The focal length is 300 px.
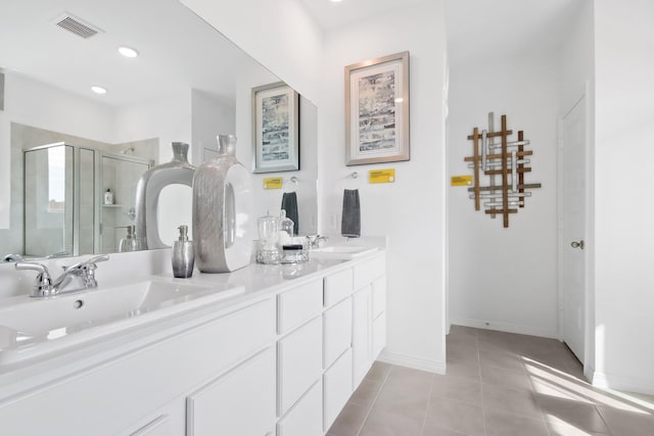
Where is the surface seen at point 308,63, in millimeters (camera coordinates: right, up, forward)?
(-151, 1231, 2367)

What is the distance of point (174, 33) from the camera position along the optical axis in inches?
50.1

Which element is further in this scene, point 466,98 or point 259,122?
point 466,98

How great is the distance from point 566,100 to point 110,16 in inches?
131

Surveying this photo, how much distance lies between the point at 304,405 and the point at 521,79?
3559mm

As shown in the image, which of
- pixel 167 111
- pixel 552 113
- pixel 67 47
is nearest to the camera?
pixel 67 47

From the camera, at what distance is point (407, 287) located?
232cm

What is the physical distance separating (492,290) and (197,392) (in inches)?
128

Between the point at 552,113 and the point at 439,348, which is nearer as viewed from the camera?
the point at 439,348

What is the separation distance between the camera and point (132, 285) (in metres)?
0.96

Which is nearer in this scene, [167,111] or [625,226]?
[167,111]

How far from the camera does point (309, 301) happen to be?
1233 mm

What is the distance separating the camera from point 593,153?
209cm

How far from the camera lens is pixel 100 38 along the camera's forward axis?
1.00 meters

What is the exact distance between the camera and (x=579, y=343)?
238cm

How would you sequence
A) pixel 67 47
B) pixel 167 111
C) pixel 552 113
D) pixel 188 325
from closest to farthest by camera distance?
pixel 188 325 → pixel 67 47 → pixel 167 111 → pixel 552 113

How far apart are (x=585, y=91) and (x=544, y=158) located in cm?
87

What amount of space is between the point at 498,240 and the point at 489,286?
1.65 ft

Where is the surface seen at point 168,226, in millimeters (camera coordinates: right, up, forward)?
(-664, -34, 1240)

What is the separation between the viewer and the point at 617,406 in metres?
1.79

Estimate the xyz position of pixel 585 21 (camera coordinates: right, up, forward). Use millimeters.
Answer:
(1955, 1487, 2248)

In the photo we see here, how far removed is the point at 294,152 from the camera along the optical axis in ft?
7.09

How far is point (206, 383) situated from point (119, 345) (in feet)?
0.93
